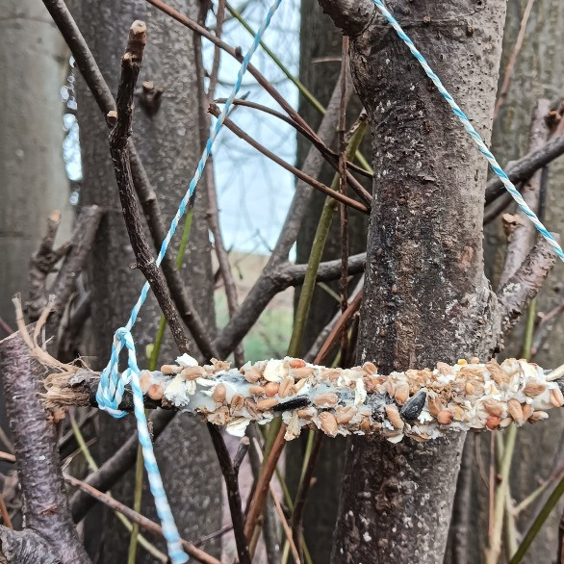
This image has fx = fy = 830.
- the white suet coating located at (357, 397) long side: 14.4 centimetres
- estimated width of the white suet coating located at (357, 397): 2.2 centimetres
